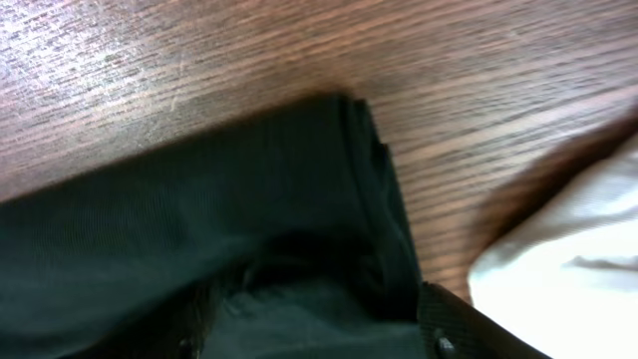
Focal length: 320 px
Input: Looking down the gripper's axis, how far ahead of the tips is the black garment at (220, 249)?
A) 29 millimetres
B) 63 millimetres
C) 136 millimetres
Output: A)
Input: how much to nudge the hand left or right for the black garment
A) 37 millimetres left
B) 37 millimetres right
Output: A)
